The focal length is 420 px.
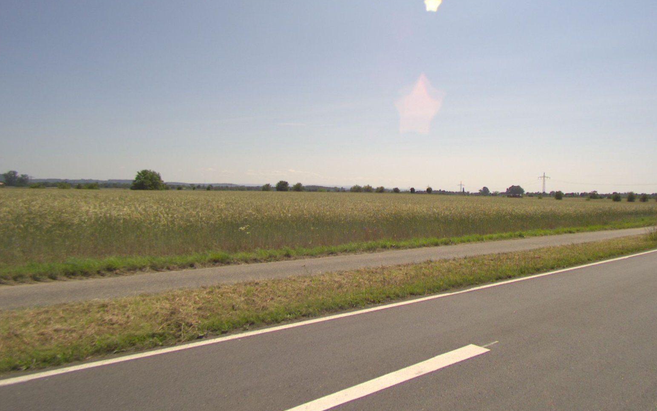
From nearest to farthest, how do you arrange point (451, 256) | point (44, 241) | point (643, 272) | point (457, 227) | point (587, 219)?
point (643, 272) < point (44, 241) < point (451, 256) < point (457, 227) < point (587, 219)

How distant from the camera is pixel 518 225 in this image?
21.6m

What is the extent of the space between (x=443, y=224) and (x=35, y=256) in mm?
14025

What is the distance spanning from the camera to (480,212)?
19978 millimetres

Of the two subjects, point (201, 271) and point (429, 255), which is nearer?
point (201, 271)

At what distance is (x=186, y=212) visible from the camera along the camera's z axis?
12885mm

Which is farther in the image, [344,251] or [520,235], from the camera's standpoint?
[520,235]

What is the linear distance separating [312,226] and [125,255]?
5682 mm

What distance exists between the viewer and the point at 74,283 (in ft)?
27.3

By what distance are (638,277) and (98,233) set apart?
12643 mm

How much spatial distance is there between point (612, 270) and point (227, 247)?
32.4 feet

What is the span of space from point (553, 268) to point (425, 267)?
10.3 ft

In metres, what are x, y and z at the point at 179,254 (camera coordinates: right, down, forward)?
(-3.94, 1.25, 11.48)

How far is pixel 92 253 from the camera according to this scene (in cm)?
1049

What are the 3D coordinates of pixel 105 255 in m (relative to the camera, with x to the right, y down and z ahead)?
(-5.47, 1.18, 10.68)

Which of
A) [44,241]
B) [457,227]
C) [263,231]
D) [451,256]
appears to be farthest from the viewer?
[457,227]

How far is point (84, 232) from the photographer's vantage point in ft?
36.2

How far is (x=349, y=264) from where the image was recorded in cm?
1048

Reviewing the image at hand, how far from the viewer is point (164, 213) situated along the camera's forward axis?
43.6 ft

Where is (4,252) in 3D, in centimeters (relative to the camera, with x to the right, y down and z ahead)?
(-726, 101, 987)

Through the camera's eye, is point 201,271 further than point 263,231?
No

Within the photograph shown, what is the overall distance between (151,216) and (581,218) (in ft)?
83.2

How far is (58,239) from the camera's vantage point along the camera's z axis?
1032 centimetres
